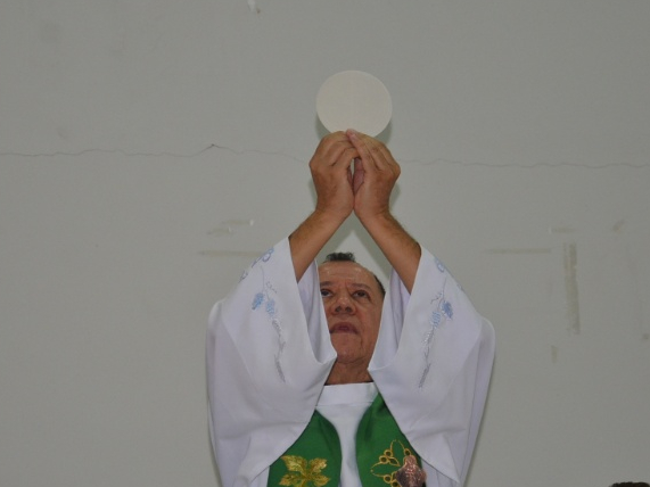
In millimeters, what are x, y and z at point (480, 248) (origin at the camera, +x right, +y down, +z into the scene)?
(636, 21, 5759)

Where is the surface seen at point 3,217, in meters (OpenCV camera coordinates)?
(-1.29, -0.10, 5.64)

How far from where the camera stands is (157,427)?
17.9 feet

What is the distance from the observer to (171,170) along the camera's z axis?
5.74m

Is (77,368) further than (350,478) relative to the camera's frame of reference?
Yes

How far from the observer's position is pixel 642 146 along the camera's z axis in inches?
234

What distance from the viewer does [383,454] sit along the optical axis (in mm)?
4259

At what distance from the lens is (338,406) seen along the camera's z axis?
446cm

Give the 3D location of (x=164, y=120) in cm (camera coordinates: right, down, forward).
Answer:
(-66, -51, 580)

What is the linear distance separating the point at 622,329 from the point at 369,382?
1590 millimetres

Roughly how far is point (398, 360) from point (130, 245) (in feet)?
5.82

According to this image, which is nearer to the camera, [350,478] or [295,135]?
[350,478]

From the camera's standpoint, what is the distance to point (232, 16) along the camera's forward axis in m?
5.94

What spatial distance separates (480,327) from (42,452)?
6.39 feet

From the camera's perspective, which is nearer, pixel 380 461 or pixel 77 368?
pixel 380 461

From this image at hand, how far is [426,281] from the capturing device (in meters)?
4.30

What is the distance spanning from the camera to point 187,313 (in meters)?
5.58

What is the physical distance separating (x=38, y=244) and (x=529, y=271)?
6.53 feet

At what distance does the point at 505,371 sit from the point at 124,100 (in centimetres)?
191

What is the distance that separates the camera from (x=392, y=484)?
421 cm

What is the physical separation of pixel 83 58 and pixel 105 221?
712mm
